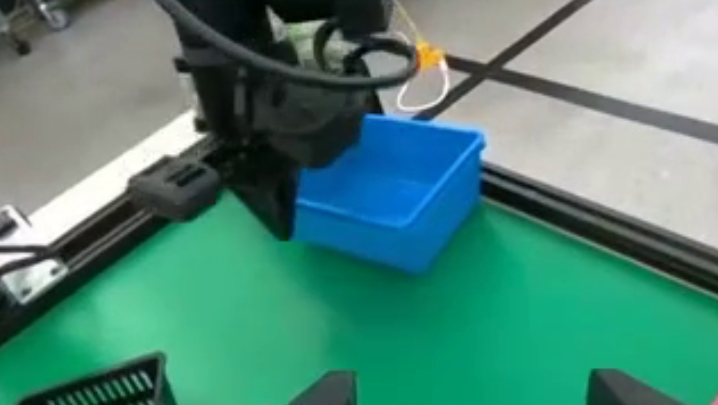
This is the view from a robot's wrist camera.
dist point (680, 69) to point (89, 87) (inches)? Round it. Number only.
100

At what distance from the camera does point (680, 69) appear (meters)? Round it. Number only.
2.14

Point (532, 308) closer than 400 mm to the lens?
no

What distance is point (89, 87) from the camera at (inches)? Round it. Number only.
137

